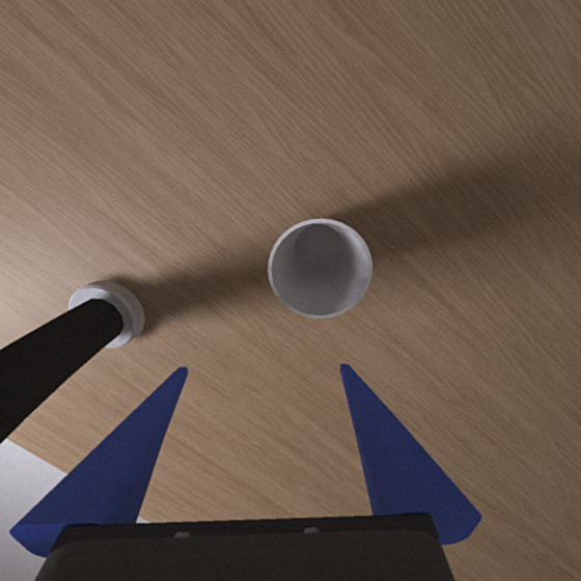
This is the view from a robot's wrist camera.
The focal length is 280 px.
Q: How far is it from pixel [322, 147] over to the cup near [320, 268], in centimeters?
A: The segment joining pixel [322, 147] and the cup near [320, 268] has a length of 12.5 cm.
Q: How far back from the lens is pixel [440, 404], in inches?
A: The range from the camera to pixel [440, 404] is 15.1 in.
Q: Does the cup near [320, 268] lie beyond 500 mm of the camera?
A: Nope
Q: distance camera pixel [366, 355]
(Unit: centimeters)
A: Seen from the camera, pixel [366, 355] lies at a depth of 36.7 cm.
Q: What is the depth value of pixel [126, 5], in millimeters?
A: Pixel [126, 5] is at a depth of 257 mm.
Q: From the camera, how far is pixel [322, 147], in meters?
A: Looking through the camera, pixel [322, 147] is about 0.285 m away.
